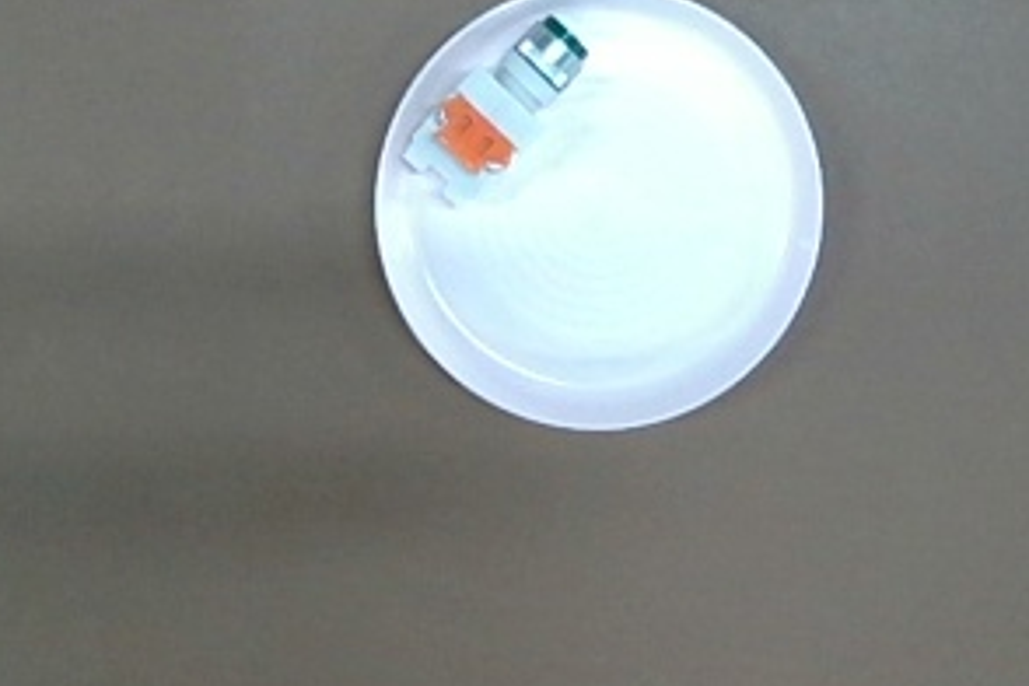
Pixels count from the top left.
**How wide does the white plate measure? Give it in centimetres.**
18.8

**camera to the white plate distance pls
Give it in centimetres.**
58.0

